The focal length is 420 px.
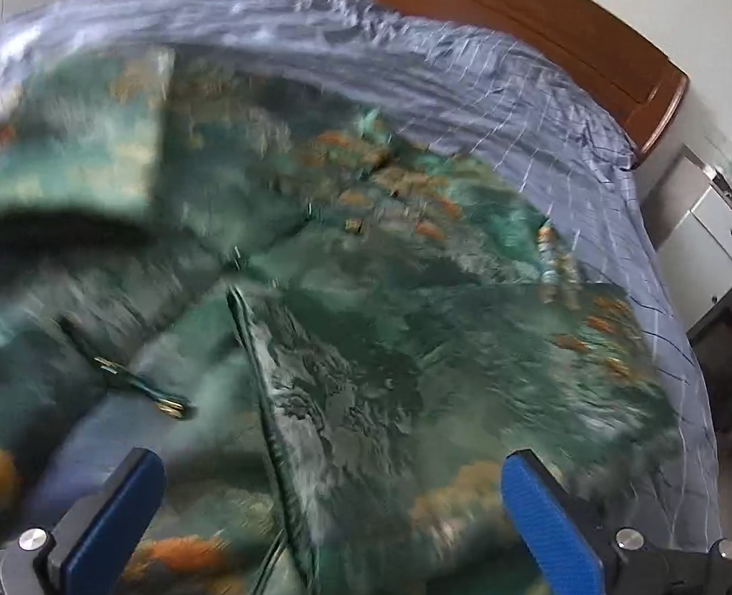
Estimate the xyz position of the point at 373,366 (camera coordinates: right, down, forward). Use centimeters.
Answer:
(0.3, 2.9, 17.5)

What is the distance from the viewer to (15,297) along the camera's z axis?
0.154 meters

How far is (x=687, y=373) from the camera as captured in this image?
396 millimetres

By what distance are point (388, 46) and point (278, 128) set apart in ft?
3.162

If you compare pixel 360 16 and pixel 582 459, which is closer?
pixel 582 459

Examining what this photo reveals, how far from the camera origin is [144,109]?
0.881ft

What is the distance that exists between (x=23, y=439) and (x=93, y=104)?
0.861 feet

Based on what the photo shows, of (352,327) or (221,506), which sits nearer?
(221,506)

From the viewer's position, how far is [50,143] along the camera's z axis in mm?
207

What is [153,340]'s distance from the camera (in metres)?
0.172

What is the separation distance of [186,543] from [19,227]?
195mm

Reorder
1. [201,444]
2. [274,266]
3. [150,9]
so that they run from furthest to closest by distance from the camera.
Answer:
[150,9], [274,266], [201,444]

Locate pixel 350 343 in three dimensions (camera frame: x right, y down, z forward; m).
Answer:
(-0.006, 0.020, 0.179)

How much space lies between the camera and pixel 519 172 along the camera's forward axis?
647 mm

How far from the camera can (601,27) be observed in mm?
1286

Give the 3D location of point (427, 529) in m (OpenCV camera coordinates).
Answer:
(0.024, 0.083, 0.132)

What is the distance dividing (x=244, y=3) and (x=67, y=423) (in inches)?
50.17

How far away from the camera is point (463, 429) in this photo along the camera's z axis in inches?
6.72

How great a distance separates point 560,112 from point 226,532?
1.488 m

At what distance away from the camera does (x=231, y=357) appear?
0.178 m

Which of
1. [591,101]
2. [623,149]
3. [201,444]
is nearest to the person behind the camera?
[201,444]

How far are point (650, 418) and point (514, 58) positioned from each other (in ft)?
4.810

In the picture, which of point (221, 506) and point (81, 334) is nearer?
point (221, 506)
